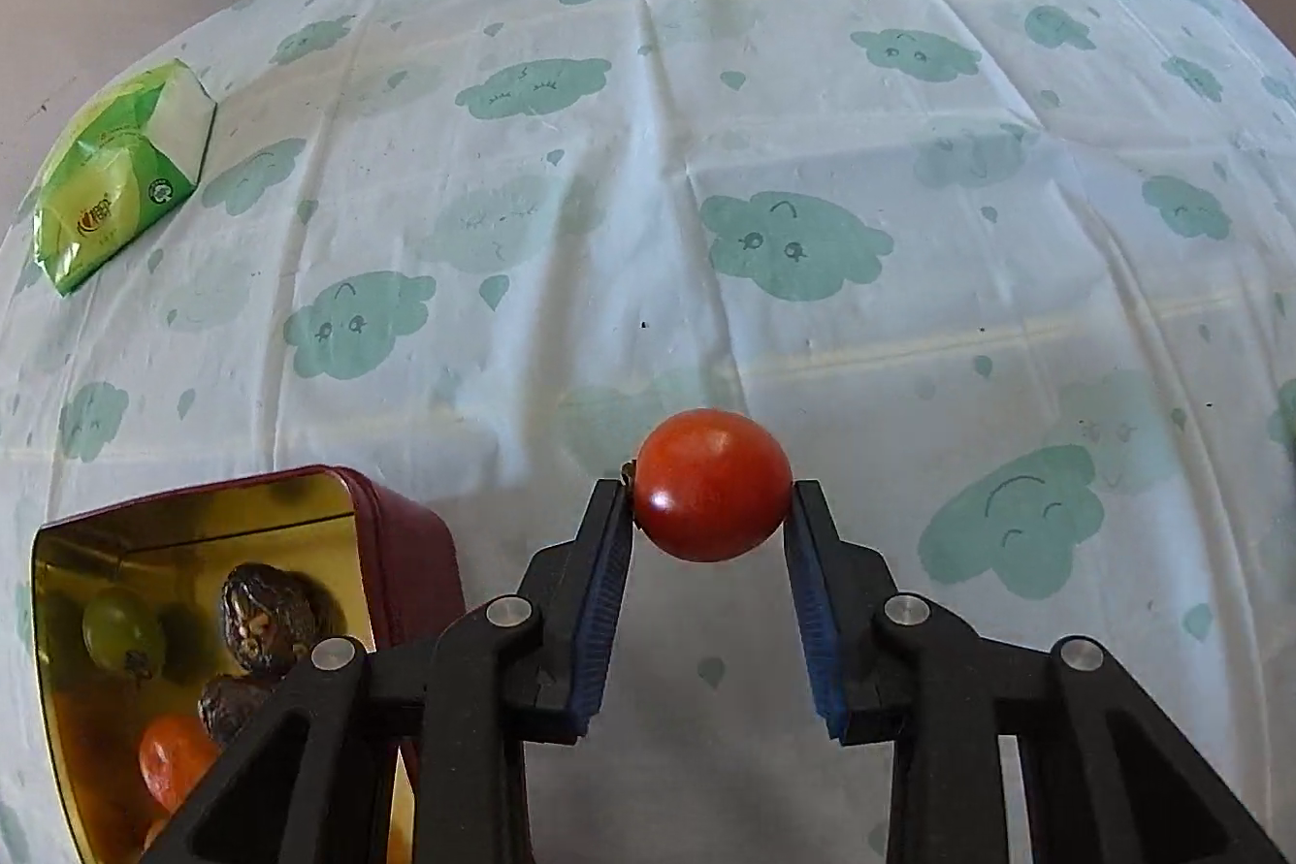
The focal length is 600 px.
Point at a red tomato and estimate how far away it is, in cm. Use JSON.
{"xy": [710, 481], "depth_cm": 10.5}
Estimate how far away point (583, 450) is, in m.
0.171
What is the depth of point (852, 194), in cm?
21.4
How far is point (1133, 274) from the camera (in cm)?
20.0
